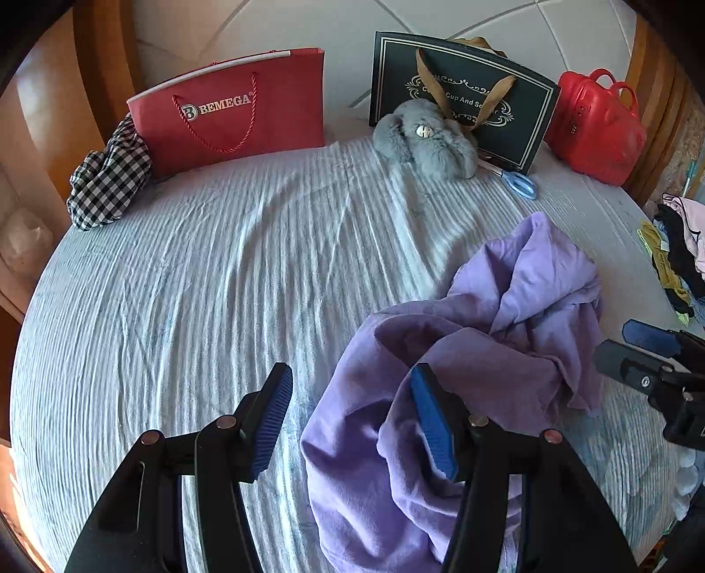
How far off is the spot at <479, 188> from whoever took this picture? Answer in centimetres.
31.4 cm.
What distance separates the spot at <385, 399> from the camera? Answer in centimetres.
12.9 cm.
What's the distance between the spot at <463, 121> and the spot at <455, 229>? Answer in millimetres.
220 mm.
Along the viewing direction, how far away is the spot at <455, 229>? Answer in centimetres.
26.6 cm.
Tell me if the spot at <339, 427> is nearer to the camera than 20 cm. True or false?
True.
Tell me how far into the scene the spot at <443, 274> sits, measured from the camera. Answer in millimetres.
229 mm.
